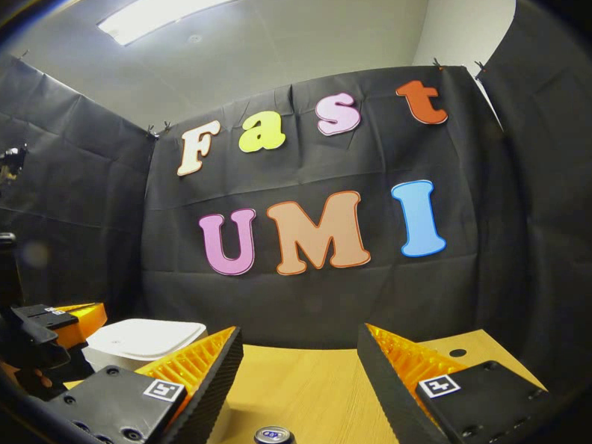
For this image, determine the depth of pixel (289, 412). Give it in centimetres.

Approximately 38 centimetres

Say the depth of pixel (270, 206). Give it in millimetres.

Approximately 964 millimetres

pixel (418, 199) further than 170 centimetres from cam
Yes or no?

No

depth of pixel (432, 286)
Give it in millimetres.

Approximately 699 millimetres

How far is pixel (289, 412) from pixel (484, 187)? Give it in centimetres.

Approximately 99 centimetres

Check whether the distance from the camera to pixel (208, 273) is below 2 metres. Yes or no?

Yes

